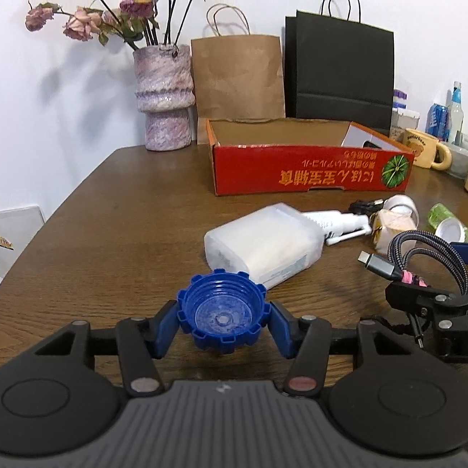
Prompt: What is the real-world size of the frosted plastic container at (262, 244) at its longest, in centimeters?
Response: close to 9.3cm

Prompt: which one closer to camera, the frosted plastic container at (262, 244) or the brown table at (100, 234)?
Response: The frosted plastic container is closest.

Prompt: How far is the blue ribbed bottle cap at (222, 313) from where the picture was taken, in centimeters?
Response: Depth: 15.0cm.

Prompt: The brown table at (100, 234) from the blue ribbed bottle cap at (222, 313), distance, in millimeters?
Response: Just about 212mm.

